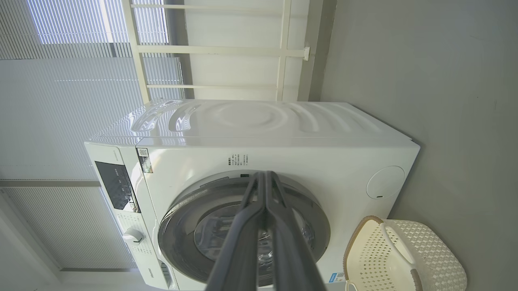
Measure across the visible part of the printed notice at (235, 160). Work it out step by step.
Physical span ≈ 4.4 cm
Edges: (228, 160), (248, 160)
Apparent span = 248 - 228 = 20 px
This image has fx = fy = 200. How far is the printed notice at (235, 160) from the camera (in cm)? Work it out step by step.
Distance = focal length × physical span / apparent span = 200 × 4.4 / 20 = 44.0 cm
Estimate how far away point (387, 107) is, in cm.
56.5
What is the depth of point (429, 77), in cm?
43.4
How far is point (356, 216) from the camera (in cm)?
53.5
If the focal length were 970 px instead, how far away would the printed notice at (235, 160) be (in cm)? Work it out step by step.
Distance = focal length × physical span / apparent span = 970 × 4.4 / 20 = 213.4 cm
